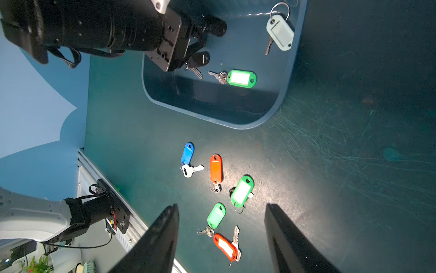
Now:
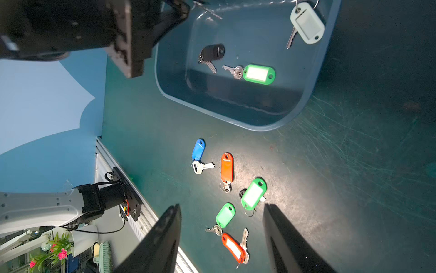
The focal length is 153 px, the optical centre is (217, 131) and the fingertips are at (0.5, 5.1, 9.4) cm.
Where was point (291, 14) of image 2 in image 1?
[267, 25]
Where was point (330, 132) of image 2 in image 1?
[306, 127]
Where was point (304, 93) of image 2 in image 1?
[280, 93]
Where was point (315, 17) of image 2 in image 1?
[287, 27]
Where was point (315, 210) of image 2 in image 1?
[298, 200]
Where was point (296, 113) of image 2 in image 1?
[274, 110]
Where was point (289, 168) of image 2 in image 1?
[273, 163]
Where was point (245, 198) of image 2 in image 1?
[234, 196]
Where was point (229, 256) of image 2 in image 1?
[221, 256]
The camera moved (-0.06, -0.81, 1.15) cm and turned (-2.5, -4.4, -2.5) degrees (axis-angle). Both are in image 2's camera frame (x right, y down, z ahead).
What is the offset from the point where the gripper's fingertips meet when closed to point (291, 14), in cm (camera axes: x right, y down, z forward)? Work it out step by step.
In image 1: (267, 25)
Lens distortion: small
With the camera's turn undone = (267, 25) rotated by (2.5, 4.4, 2.5) degrees = (287, 14)
Shift in x = 287 - 291 = -4 px, too small to triangulate
Estimated depth: about 18.7 cm
Right of the camera: about 9.1 cm
Down from the camera: about -13.3 cm
Offset = (right, down, depth) - fingertips = (9.1, -13.3, 18.7) - (0.5, 5.1, 9.4) = (8.6, -18.4, 9.3) cm
If I closed now, would that point be between the fingertips? no
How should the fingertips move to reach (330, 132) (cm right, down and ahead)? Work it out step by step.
In image 1: (306, 127)
Lens distortion: small
With the camera's turn undone = (306, 127) rotated by (2.5, 4.4, 2.5) degrees = (323, 124)
Shift in y = 124 - 132 = -8 px, too small to triangulate
Estimated depth: about 17.5 cm
Right of the camera = (x - centre x) * depth / focal length = (330 - 217) * 17.5 / 153 = 12.9 cm
Down from the camera = (y - centre y) * depth / focal length = (132 - 131) * 17.5 / 153 = 0.1 cm
Offset = (right, down, depth) - fingertips = (12.9, 0.1, 17.5) - (0.5, 5.1, 9.4) = (12.4, -5.0, 8.1) cm
If I closed now, would that point be between the fingertips? no
